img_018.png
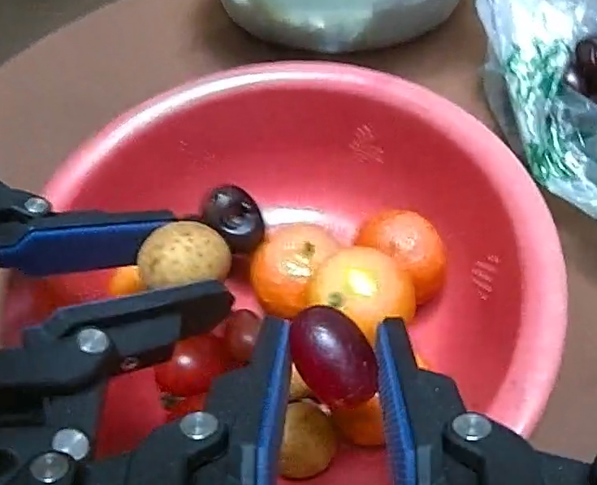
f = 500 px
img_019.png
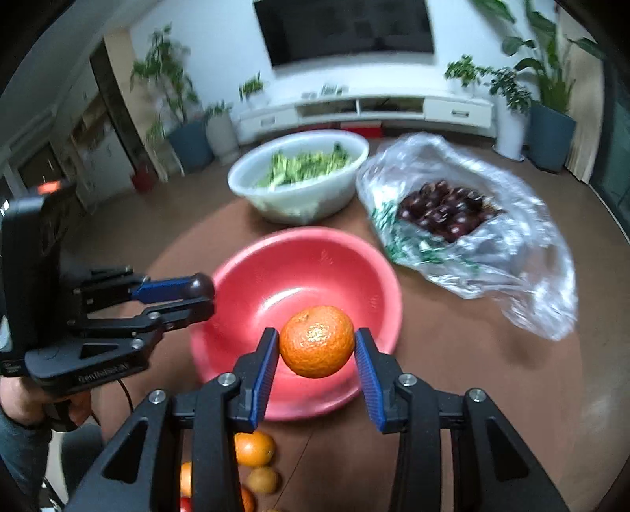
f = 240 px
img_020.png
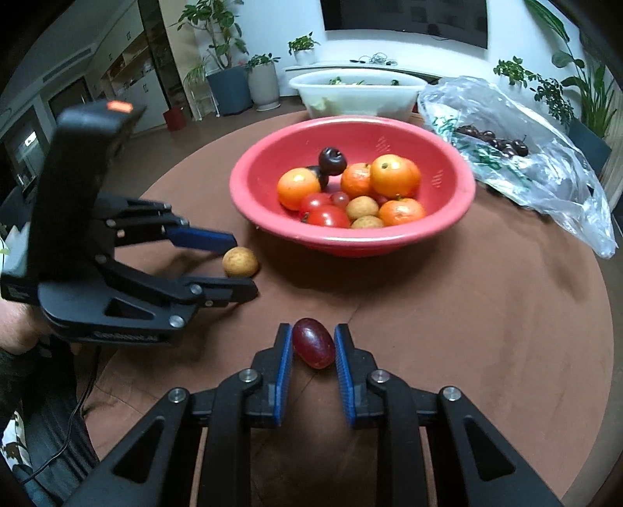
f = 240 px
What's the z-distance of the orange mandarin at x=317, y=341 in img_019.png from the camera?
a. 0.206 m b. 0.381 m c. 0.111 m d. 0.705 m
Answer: c
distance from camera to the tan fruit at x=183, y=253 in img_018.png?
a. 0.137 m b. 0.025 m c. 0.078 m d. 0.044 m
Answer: a
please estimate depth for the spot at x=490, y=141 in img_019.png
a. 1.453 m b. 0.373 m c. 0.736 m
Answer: a
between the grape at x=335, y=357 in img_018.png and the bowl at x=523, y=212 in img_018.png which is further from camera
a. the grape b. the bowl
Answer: b
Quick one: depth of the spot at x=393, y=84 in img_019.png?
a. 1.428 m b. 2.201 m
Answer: a
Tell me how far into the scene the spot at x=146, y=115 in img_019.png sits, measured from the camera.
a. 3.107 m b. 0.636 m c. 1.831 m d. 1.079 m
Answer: c
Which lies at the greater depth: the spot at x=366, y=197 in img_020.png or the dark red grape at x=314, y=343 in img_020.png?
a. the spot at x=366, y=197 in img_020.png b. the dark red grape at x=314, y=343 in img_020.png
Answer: a
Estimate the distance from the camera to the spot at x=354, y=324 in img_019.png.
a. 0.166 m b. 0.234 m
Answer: b
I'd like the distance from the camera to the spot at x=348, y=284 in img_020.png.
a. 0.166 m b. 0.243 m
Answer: a
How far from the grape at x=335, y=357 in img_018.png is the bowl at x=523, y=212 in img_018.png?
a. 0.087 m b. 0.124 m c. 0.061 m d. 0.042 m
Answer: a
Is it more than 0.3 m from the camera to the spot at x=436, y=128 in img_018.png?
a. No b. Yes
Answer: a
